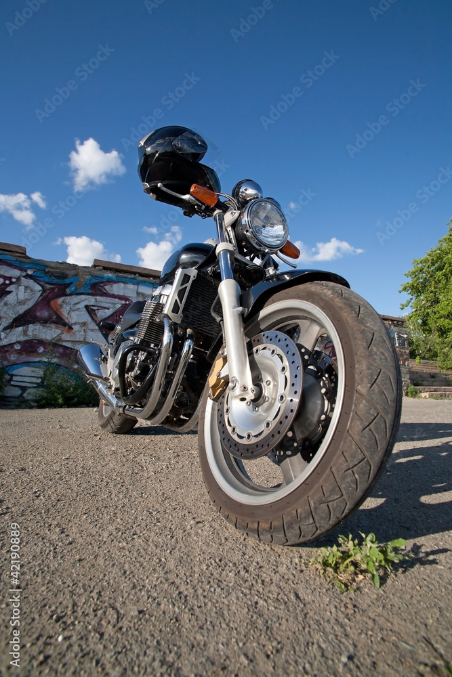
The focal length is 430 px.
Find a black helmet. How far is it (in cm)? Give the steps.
Pixel: (174, 163)
Opposite edges: (141, 140), (218, 192)
Size in the image = sqrt((218 - 141)^2 + (192 - 140)^2) = 93 px
Real size: about 34.3 cm
Distance = focal length * real size / size in the image = 430 * 34.3 / 93 = 158.6 cm
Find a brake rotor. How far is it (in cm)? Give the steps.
Pixel: (268, 402)
Opposite edges: (240, 457), (287, 337)
Size in the image = sqrt((287 - 240)^2 + (457 - 337)^2) = 129 px
Real size: about 33.3 cm
Distance = focal length * real size / size in the image = 430 * 33.3 / 129 = 111.0 cm
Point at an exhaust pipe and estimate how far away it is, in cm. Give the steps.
Pixel: (96, 374)
Opposite edges: (83, 345), (116, 413)
Size in the image = sqrt((116 - 83)^2 + (413 - 345)^2) = 76 px
Real size: about 39.7 cm
Distance = focal length * real size / size in the image = 430 * 39.7 / 76 = 224.6 cm
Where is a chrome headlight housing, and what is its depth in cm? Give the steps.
Pixel: (263, 226)
Opposite edges: (258, 199), (267, 252)
Size in the image = sqrt((267 - 258)^2 + (252 - 199)^2) = 54 px
Real size: about 17.4 cm
Distance = focal length * real size / size in the image = 430 * 17.4 / 54 = 138.6 cm
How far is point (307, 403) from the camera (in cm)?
104.7
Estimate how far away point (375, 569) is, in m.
0.896
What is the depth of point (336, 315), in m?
1.033
